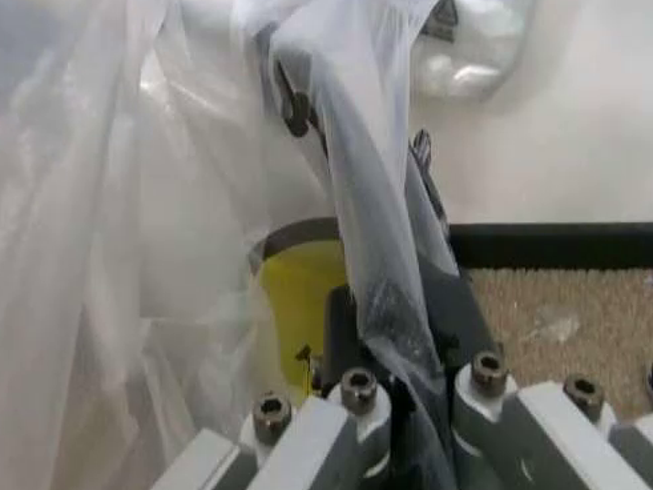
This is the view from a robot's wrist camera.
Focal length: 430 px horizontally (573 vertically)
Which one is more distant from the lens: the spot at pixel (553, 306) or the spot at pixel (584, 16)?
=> spot at pixel (553, 306)
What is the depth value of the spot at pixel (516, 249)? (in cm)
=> 47.4
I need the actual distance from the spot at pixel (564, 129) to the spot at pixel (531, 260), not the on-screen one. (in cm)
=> 12.6
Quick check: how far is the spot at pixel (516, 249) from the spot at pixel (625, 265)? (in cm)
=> 11.8
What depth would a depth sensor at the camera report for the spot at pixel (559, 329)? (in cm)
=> 43.9
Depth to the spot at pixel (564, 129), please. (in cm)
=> 39.1
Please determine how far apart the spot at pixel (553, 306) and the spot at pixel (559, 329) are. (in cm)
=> 2.2
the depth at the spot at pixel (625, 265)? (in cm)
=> 46.0
